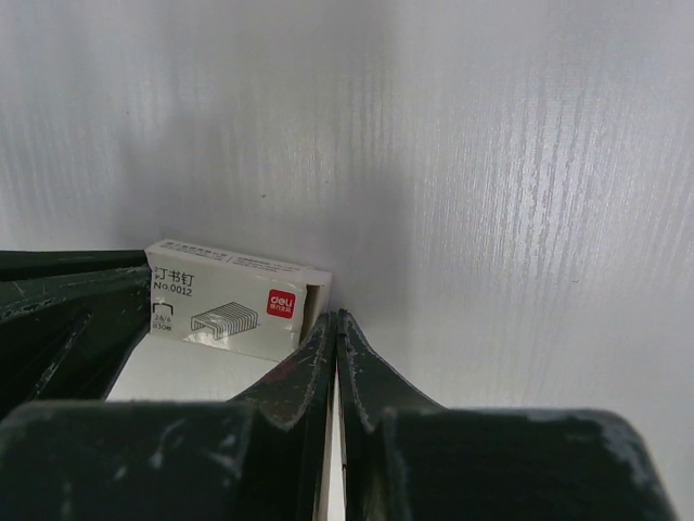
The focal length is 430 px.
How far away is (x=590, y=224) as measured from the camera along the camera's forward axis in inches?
4.99

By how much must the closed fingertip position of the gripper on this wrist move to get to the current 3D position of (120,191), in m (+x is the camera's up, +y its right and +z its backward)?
(0.046, -0.077, -0.001)

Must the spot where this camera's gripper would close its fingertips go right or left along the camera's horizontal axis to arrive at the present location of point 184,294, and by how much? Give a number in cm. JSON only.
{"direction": "left", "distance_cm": 4.9}

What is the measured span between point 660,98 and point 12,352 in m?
0.177

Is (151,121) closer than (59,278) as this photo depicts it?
No

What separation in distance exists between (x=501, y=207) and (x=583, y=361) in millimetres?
60

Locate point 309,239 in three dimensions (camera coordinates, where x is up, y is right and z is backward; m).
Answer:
(0.008, -0.013, -0.143)

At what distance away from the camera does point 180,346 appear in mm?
167

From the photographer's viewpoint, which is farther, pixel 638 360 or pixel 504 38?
pixel 638 360

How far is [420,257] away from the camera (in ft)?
0.455

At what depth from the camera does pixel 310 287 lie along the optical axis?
5.40 inches

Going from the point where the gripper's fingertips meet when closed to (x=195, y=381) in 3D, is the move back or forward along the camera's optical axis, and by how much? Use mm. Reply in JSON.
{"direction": "forward", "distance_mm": 22}

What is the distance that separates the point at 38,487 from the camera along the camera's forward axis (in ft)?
0.097

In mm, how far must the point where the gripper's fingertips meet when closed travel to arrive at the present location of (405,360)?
28

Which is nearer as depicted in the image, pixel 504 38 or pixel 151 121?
pixel 504 38

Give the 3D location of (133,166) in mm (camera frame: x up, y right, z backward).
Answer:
(34, -74, -146)

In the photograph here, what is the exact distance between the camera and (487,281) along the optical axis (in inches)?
5.42

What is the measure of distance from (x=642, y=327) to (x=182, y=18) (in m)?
0.173

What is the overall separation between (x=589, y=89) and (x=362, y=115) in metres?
0.063

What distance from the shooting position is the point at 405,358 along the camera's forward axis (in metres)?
0.151

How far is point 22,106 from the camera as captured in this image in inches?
5.76

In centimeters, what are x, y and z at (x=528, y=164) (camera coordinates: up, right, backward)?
(2.9, 5.4, -12.5)

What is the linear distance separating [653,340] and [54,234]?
0.214 m

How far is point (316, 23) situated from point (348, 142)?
0.035 m

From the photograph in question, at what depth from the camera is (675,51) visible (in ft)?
0.361
